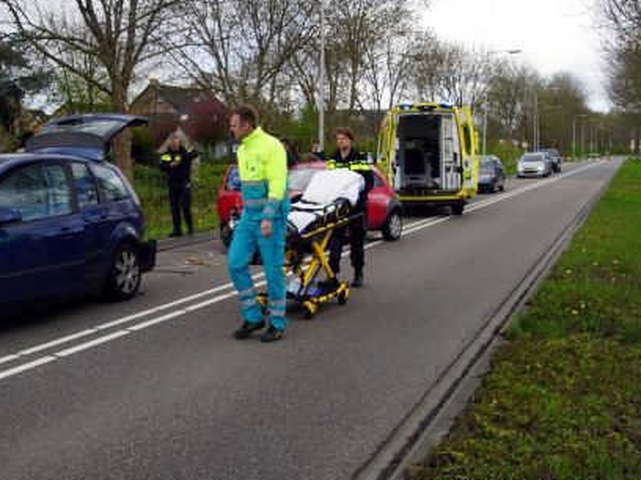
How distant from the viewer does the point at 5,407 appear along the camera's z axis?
5.06 m

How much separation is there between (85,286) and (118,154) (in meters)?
14.6

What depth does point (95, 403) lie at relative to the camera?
203 inches

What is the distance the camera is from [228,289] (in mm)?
9433

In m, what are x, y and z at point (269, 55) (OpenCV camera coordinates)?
(-1.93, -6.98, 30.02)

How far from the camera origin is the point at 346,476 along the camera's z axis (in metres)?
4.14

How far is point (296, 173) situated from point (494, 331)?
672cm

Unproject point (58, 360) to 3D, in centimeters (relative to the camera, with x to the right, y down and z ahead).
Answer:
(-204, 94, 619)

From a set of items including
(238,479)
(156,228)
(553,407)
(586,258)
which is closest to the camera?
(238,479)

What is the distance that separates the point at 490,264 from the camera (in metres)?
11.8

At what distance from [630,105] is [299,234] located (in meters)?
40.0

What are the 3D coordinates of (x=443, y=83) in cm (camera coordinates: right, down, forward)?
(765, -973, 4996)

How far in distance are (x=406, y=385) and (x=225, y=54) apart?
25.0 m

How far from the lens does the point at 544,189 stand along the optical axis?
3413 centimetres

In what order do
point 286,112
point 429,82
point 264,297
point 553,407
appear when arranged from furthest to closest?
point 429,82
point 286,112
point 264,297
point 553,407

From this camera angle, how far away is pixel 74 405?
5.12 m

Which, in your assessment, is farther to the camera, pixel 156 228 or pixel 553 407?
pixel 156 228

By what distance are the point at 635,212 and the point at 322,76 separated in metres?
9.23

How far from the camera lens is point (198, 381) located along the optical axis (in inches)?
225

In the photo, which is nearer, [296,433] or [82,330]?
[296,433]

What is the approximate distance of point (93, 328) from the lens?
23.9 feet

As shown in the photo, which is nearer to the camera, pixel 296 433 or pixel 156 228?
pixel 296 433

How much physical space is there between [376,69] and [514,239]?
86.6 feet
